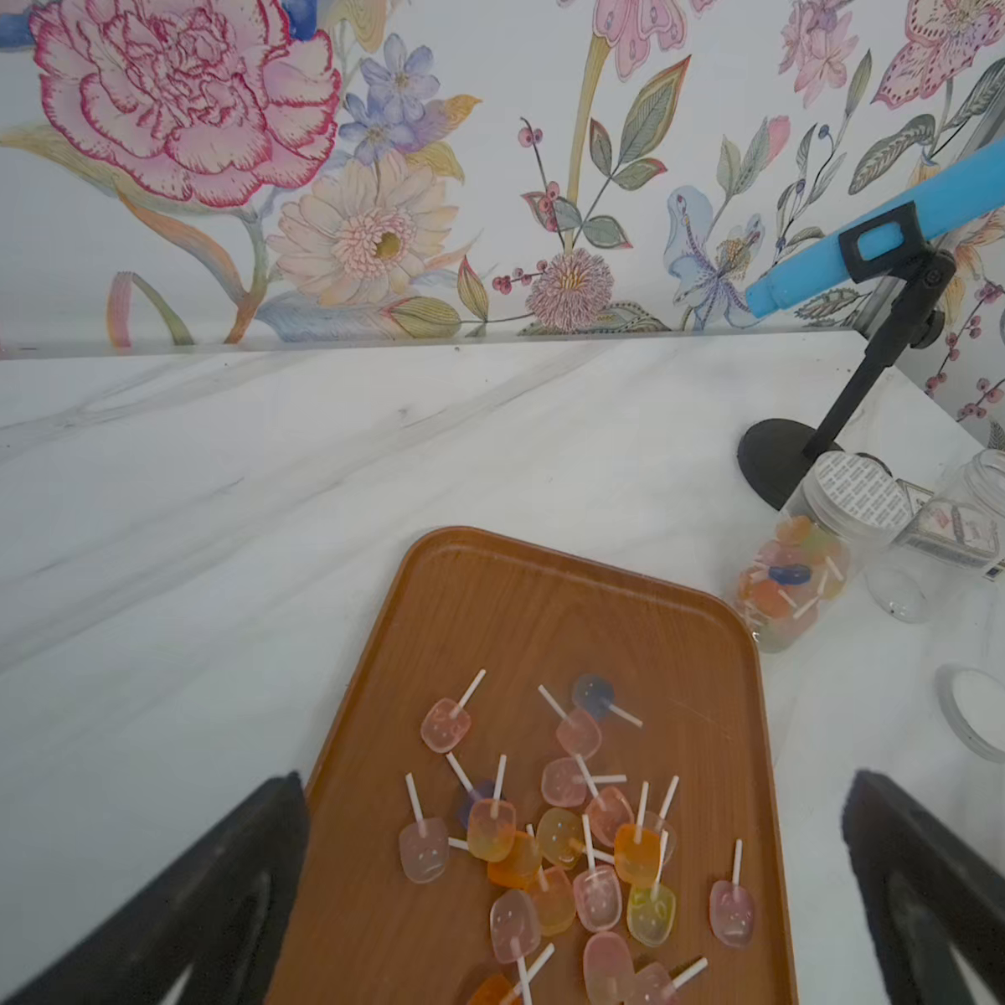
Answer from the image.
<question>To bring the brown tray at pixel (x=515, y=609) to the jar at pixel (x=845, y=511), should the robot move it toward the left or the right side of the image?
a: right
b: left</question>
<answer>a: right</answer>
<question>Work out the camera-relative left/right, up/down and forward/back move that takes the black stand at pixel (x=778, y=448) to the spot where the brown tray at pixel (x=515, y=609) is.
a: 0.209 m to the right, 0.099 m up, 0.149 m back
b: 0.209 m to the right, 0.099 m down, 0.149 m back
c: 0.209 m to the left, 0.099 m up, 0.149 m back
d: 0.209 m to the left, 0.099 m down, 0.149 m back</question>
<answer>d: 0.209 m to the left, 0.099 m down, 0.149 m back</answer>
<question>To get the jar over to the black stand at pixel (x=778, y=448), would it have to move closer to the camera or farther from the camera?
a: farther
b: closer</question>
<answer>a: farther</answer>
